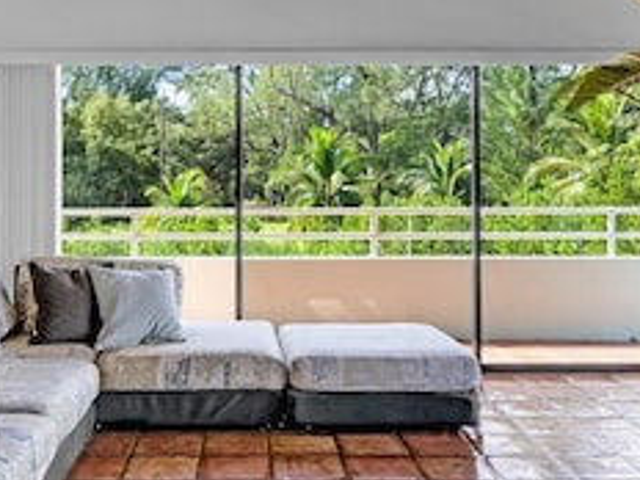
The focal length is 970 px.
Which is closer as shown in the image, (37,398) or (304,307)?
(37,398)

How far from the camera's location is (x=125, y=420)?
16.1ft

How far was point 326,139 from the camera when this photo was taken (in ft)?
23.4

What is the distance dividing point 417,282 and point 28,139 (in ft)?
9.71

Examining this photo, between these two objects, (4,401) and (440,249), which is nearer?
(4,401)

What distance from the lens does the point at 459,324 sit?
7239 millimetres

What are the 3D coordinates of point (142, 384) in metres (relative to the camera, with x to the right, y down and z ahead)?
(-0.90, 0.72, 4.87)

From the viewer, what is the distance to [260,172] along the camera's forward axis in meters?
6.86

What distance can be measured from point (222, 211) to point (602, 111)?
2.98 m

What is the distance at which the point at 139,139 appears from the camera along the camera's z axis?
6.60m

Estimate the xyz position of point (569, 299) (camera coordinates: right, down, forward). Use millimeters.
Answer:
(1820, 419, 7353)

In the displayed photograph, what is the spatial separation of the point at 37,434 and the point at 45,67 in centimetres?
338

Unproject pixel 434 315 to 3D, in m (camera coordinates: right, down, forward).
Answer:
(0.82, 0.54, 7.23)

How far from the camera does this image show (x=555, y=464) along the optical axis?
4.58m

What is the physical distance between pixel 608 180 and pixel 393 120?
1734 mm

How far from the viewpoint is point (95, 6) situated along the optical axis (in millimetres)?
6135

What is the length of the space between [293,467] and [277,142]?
3.03 meters

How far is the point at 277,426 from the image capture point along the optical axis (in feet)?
16.6

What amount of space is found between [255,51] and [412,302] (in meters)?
2.23

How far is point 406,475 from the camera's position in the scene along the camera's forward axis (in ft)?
14.2
